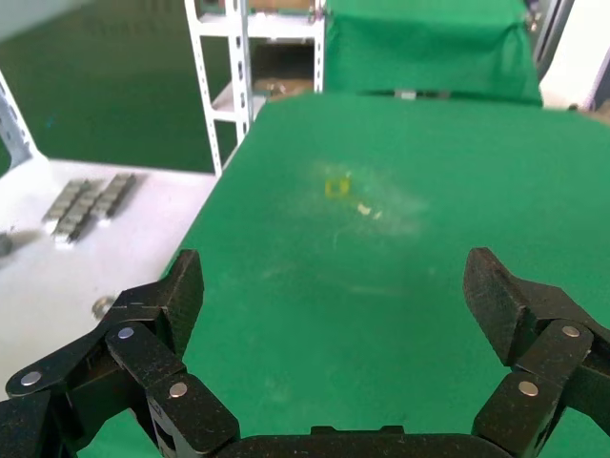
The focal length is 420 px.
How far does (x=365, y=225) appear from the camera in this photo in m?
0.502

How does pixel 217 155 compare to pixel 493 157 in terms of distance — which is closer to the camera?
pixel 493 157

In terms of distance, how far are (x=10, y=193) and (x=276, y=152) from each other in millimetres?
494

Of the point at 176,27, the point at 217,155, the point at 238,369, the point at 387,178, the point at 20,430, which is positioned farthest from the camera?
the point at 176,27

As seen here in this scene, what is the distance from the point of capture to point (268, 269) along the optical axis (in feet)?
1.461

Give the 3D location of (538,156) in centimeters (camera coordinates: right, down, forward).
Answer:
(35.2, -10.9, 62.6)

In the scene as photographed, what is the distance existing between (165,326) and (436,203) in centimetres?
47.0

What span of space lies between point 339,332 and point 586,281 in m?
0.277

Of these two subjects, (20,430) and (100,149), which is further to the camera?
(100,149)

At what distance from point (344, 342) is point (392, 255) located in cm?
13.0

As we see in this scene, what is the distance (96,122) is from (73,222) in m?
2.040

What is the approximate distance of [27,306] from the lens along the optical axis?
53.0 cm

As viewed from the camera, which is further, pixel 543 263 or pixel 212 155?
pixel 212 155

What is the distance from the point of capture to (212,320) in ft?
1.293

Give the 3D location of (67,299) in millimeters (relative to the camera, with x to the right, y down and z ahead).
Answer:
(-315, 93, 543)

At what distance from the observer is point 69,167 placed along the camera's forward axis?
79.5 cm

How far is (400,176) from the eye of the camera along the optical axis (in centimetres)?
58.2

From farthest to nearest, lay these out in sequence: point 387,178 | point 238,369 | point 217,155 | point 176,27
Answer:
point 176,27 > point 217,155 > point 387,178 > point 238,369

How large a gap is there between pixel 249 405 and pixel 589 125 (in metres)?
0.721

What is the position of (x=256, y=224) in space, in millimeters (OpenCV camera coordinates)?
(-58, -5, 500)

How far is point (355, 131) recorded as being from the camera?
0.675 m

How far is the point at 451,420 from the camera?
1.071 ft

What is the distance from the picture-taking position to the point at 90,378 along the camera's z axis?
0.099m
